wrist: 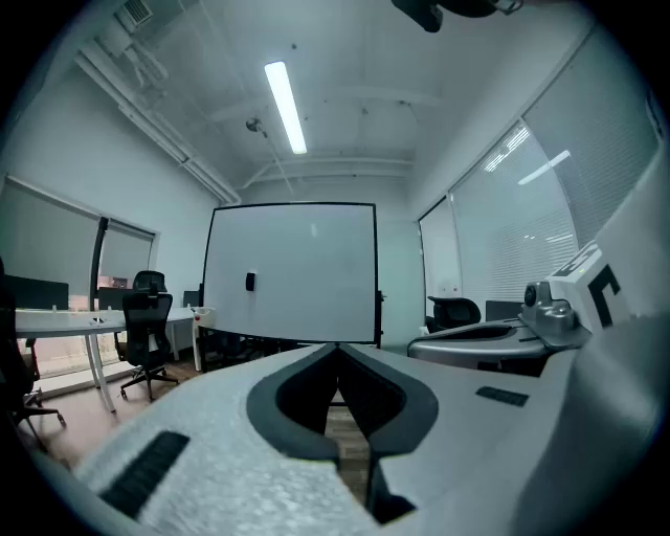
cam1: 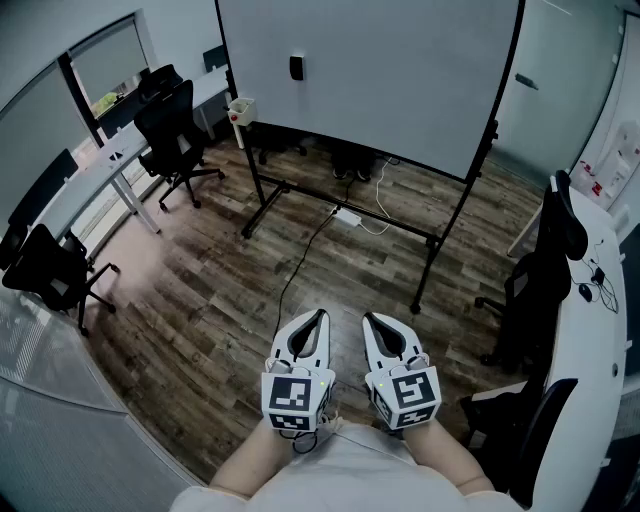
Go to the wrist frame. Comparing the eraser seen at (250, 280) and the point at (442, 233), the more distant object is the point at (442, 233).
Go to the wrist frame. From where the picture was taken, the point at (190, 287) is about 2.11m away.
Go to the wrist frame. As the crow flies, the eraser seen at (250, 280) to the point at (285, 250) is 0.28m.
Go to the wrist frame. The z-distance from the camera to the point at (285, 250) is 0.94m.
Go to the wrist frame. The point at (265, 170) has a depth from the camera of 2.58m.
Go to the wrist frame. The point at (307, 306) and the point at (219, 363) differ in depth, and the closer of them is the point at (307, 306).
